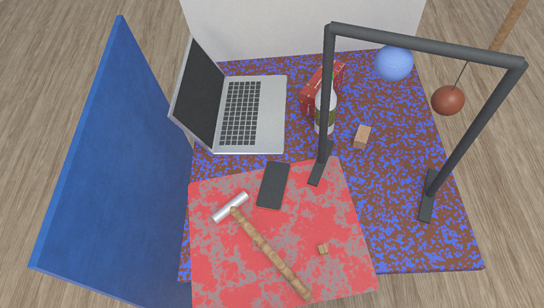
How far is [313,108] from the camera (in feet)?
3.458

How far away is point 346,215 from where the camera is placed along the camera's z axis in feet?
2.956

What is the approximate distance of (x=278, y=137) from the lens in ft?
3.418

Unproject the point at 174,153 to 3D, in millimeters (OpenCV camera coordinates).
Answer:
(-434, -1, 1509)

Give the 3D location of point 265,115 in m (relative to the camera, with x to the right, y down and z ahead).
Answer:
(-0.020, -0.122, 1.091)

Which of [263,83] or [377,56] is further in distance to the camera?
[263,83]

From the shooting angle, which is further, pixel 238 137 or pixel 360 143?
pixel 238 137

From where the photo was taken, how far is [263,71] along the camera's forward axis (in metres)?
1.215

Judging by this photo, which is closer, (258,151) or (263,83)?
(258,151)

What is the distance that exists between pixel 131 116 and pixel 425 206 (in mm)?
937

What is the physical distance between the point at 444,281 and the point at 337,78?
1195 mm

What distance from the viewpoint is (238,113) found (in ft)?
3.628

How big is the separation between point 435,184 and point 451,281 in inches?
41.90

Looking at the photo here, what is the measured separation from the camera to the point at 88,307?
1718 millimetres

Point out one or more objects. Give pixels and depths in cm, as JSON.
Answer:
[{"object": "box", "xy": [362, 136], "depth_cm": 98.7}, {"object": "ball", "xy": [448, 100], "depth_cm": 60.3}, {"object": "laptop", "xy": [228, 107], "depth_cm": 112.2}, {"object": "hammer", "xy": [262, 243], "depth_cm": 85.5}]

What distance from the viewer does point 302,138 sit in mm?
1046

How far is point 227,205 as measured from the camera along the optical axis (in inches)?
36.21

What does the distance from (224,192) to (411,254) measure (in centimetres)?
51.5
